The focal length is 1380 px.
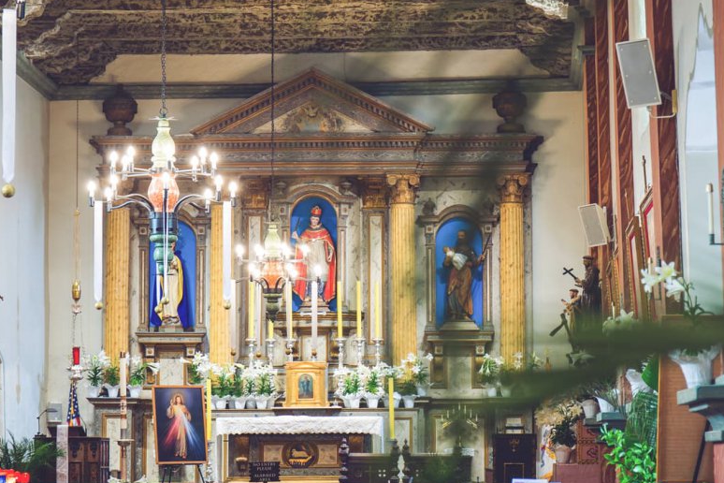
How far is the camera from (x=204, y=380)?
2023 centimetres

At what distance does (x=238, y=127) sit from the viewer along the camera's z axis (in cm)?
2140

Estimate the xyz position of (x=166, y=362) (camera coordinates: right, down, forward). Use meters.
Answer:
(-3.02, 1.88, 21.38)

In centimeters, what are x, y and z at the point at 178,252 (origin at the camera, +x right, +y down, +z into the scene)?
(-288, 17, 2164)

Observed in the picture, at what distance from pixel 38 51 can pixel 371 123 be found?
5.11 m

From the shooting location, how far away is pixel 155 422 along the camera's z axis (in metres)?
19.2

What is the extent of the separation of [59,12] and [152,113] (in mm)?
2803

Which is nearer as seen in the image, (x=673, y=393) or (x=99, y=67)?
(x=673, y=393)

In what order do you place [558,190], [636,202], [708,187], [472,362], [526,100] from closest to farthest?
[472,362] < [708,187] < [636,202] < [526,100] < [558,190]

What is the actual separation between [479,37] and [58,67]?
12.0 metres

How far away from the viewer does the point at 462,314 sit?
19.6 m

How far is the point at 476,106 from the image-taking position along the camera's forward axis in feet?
2.40

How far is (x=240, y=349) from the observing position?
21.3m

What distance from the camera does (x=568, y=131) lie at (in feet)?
70.8

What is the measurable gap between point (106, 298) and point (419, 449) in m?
21.1

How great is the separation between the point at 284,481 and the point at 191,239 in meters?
4.63

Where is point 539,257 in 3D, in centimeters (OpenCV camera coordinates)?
(276, 26, 2151)

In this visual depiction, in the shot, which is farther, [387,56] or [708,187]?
[708,187]

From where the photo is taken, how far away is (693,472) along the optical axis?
705cm

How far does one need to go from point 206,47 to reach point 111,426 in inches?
242

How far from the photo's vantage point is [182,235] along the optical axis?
71.3 feet

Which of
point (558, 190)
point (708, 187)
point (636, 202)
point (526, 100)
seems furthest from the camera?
point (558, 190)

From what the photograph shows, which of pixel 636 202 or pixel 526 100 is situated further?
pixel 526 100
